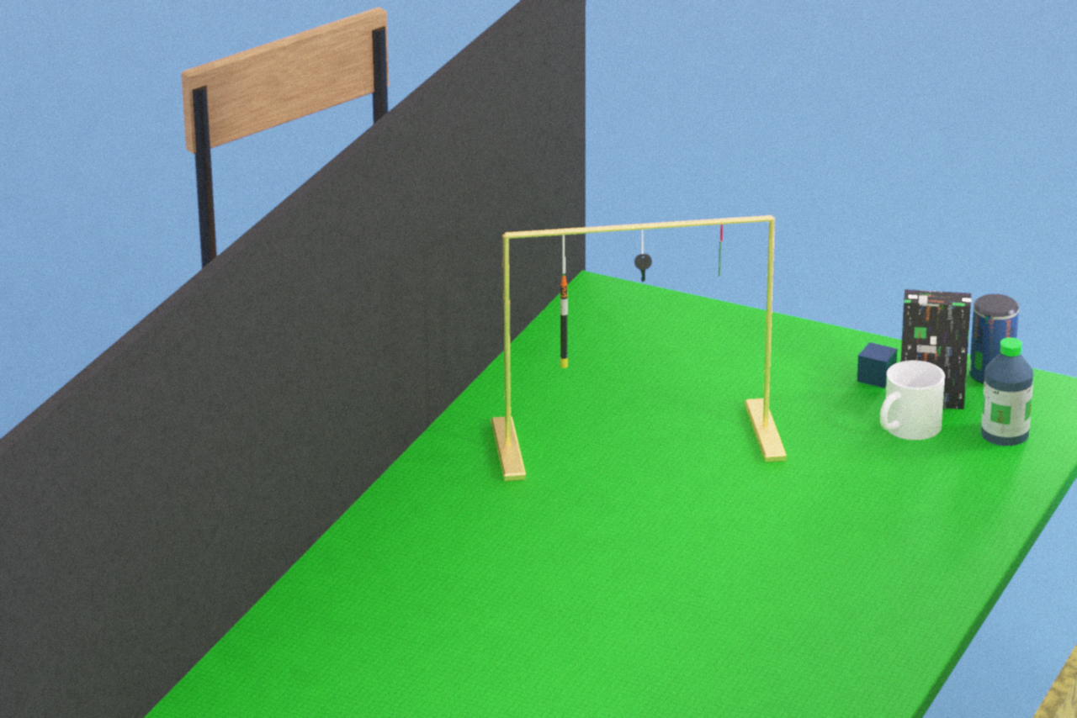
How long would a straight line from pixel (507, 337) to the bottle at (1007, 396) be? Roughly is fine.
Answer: 2 ft
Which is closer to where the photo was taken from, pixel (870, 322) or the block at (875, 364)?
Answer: the block at (875, 364)
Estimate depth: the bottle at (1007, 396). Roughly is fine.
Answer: 16 ft
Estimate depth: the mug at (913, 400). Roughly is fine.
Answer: 16 ft
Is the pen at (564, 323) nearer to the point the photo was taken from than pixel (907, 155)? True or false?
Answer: true
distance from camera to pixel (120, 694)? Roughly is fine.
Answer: 14 ft
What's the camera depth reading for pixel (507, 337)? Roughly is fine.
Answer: 16 ft
